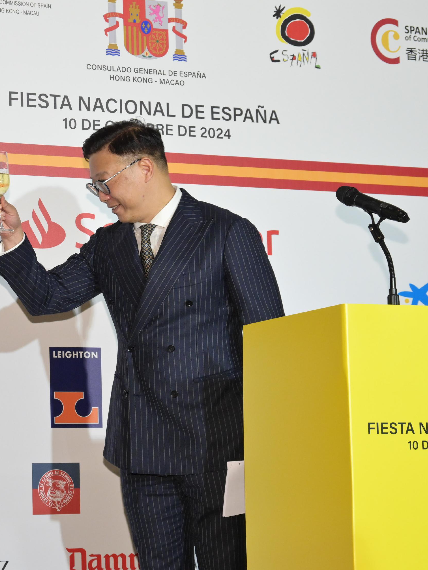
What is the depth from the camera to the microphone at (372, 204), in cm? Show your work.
Edges: (336, 190), (407, 221)
True size across the line of sight: about 19.0 cm
Apparent size = sqrt((407 - 336)^2 + (221 - 190)^2) = 77 px
Focal length: about 880 px
Depth = focal length * true size / apparent size = 880 * 19.0 / 77 = 217.1 cm
